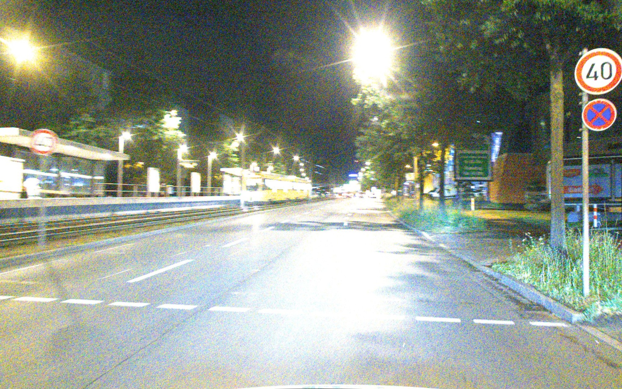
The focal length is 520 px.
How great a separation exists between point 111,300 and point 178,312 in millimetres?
1280

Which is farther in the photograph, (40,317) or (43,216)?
(43,216)

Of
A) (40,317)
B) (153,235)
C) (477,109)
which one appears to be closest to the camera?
(40,317)

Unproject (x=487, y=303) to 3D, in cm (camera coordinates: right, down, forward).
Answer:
(253, 158, 773)

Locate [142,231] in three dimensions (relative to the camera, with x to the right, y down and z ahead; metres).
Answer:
(-6.41, 1.40, 19.31)

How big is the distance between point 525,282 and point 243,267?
18.0 feet

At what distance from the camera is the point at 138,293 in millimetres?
7958

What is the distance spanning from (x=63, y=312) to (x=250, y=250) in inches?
303

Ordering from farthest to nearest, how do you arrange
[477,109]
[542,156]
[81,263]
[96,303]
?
[542,156] > [477,109] > [81,263] > [96,303]

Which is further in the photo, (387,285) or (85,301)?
(387,285)

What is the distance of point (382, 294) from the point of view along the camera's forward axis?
8.44 meters

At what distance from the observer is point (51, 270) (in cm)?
986

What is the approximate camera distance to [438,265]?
11796 mm

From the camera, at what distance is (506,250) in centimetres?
1446

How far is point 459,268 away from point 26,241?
40.1 feet

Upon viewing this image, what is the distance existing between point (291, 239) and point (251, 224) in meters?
7.24

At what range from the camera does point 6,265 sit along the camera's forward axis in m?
10.1

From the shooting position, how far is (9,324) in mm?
5926

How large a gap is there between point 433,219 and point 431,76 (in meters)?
6.39

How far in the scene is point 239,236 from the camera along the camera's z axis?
60.6 feet

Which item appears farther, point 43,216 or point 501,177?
point 501,177

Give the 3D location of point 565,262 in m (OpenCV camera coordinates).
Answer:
(4.62, 1.25, 9.71)

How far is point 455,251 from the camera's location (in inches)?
589
